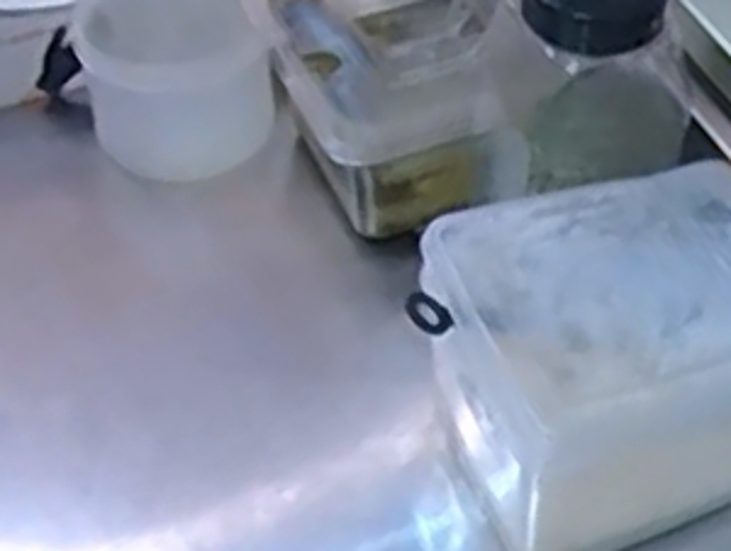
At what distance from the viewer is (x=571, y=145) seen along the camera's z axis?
63.9cm

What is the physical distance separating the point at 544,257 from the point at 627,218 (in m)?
0.049

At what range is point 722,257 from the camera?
59.0 cm

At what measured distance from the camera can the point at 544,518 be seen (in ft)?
1.865

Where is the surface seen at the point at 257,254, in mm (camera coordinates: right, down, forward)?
(-60, -12, 783)

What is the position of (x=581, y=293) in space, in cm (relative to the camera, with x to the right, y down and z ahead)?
(8.9, 0.8, 56.4)

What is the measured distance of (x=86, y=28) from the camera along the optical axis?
76.3cm

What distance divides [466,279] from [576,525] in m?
0.114

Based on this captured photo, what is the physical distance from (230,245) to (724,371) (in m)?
0.328

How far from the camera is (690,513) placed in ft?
2.007

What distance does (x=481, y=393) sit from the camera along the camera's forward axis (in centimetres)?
56.7

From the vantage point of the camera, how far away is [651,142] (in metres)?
0.636

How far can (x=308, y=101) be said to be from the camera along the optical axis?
0.690 meters

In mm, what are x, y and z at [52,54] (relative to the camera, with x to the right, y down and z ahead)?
(-174, -123, 782)

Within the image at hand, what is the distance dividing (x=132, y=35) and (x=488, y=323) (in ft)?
0.996

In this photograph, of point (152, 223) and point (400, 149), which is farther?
point (152, 223)

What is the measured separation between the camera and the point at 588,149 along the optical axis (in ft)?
2.093

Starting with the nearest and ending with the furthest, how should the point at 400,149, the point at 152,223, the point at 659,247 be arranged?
the point at 659,247 → the point at 400,149 → the point at 152,223

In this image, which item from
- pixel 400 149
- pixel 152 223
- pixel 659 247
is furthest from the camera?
pixel 152 223

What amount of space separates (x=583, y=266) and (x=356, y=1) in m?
0.246

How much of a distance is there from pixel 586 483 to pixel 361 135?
0.208m

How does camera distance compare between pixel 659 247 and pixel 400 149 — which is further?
pixel 400 149
